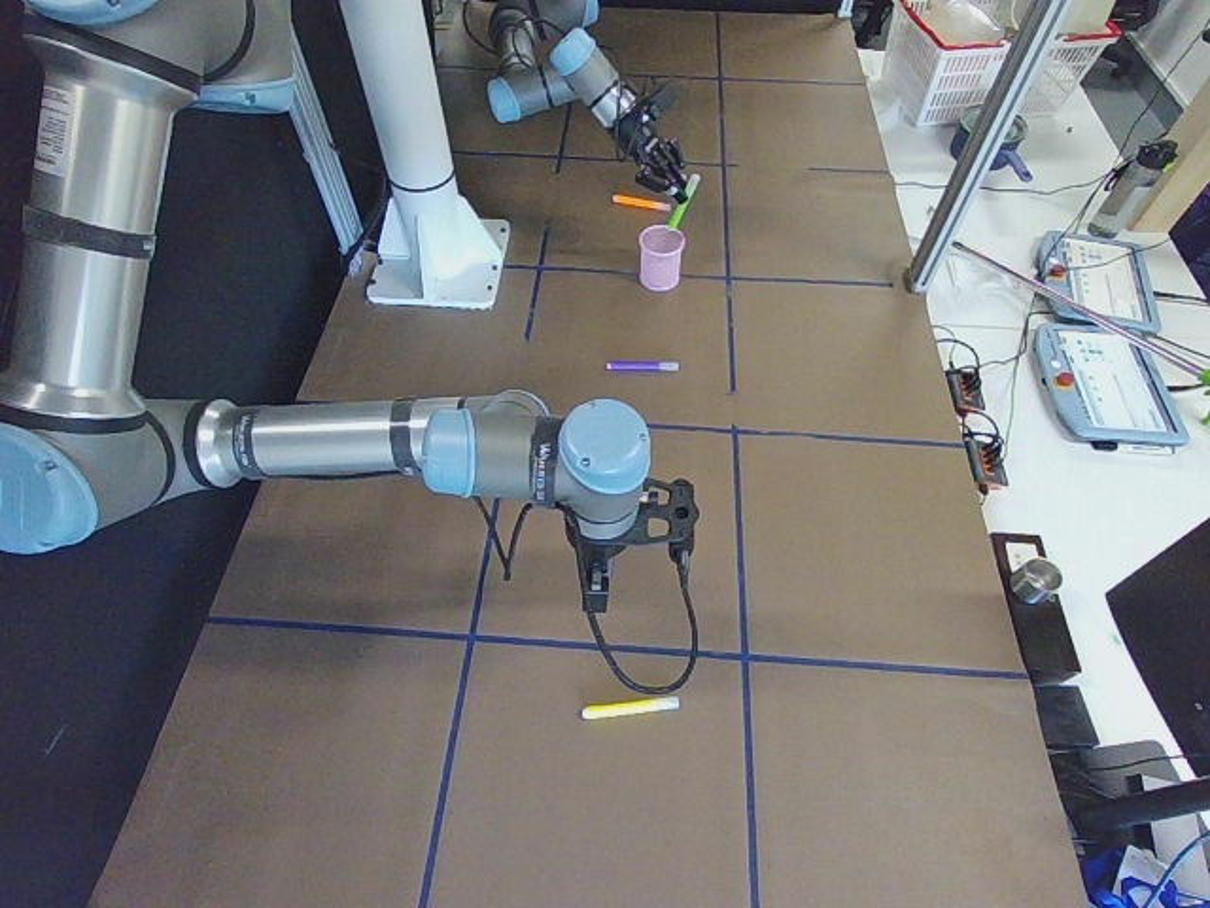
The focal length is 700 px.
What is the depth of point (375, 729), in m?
0.950
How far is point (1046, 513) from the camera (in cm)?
126.0
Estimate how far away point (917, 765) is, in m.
0.926
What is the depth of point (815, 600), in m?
1.057
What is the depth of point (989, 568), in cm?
108.7
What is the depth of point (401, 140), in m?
1.198
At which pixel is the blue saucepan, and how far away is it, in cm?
(970, 120), 120.6 cm
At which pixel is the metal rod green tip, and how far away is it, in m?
(1118, 328), 1.466 m
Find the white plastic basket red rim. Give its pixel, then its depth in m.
(944, 59), 1.807 m
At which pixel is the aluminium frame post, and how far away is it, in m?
(1004, 97), 1.102 m
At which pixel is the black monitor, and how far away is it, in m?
(1163, 608), 0.905 m
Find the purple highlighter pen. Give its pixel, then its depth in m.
(611, 366), 1.320 m
